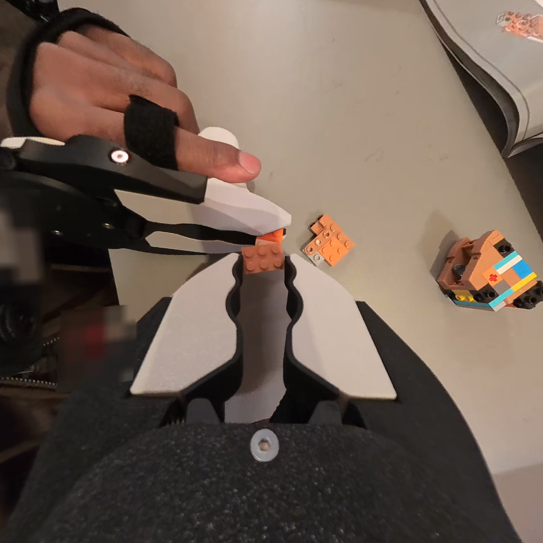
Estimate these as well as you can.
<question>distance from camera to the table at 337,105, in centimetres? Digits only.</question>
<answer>19.8</answer>
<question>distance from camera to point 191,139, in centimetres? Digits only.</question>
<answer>11.9</answer>
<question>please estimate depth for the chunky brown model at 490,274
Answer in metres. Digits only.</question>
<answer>0.154</answer>
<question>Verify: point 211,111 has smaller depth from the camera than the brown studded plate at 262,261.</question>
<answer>Nope</answer>
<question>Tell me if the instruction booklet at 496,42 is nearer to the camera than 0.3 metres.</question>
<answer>Yep</answer>
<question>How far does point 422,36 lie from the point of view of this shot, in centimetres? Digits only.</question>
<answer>19.6</answer>
